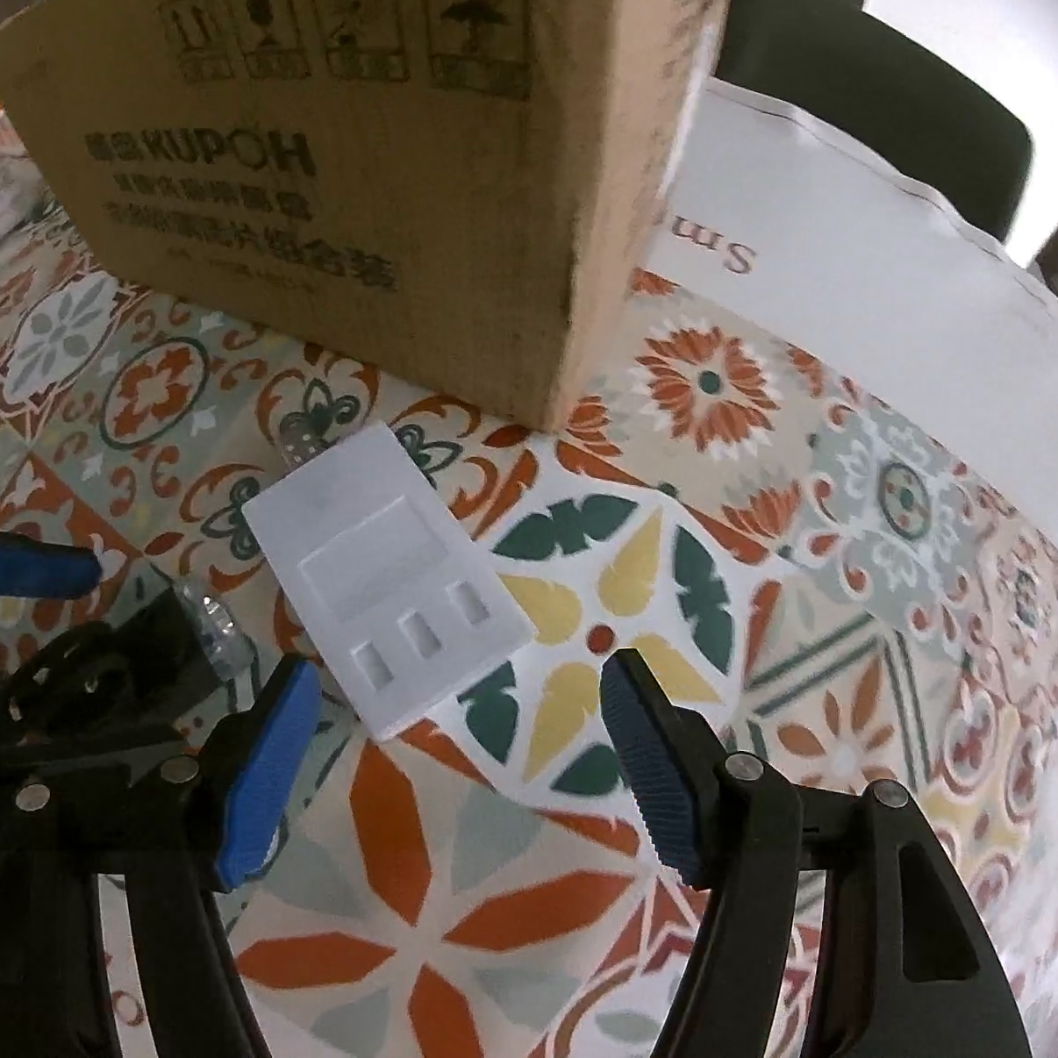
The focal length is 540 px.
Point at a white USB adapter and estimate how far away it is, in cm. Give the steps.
Location: (383, 572)
Opposite edges: (304, 627), (462, 528)
Size in pixels = √((462 - 304)² + (627 - 528)²) = 186 px
Physical size ≈ 4.8 cm
Depth = focal length · physical size / size in pixels = 540 · 4.8 / 186 = 13.9 cm
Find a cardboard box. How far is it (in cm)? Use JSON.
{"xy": [361, 163], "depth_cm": 9.1}
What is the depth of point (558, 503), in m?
0.159
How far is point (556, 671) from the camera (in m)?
0.141
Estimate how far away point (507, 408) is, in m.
0.157
